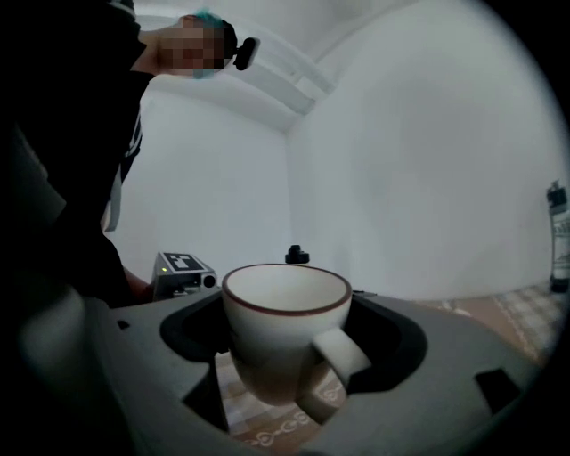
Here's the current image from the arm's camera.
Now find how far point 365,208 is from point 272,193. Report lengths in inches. 20.9 inches.
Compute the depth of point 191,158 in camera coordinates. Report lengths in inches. 21.6 inches.
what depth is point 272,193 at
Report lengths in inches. 32.1 inches.
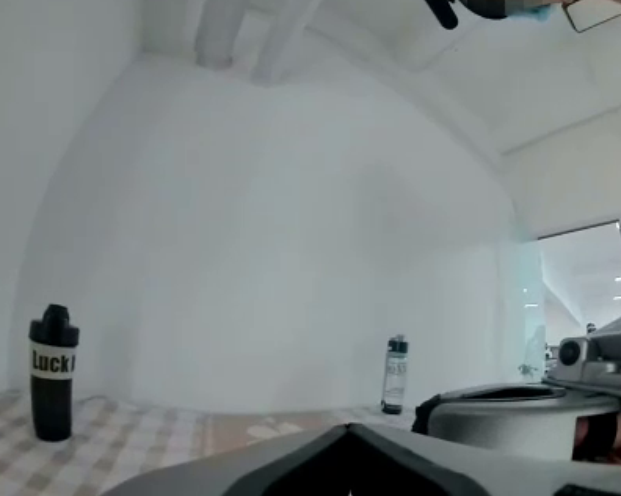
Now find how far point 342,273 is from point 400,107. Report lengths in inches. 44.5 inches.
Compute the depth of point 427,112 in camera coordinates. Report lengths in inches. 57.3 inches.
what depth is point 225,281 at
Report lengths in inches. 25.2 inches.
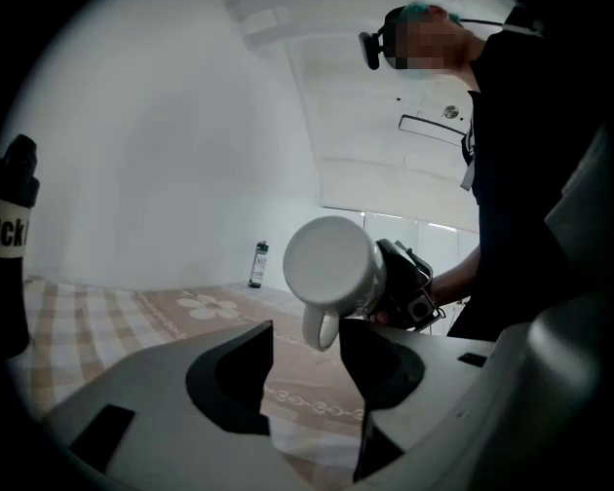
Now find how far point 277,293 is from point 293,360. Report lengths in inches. 21.4 inches.
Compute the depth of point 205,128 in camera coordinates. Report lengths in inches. 15.3 inches.
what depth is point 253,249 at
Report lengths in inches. 35.2 inches.
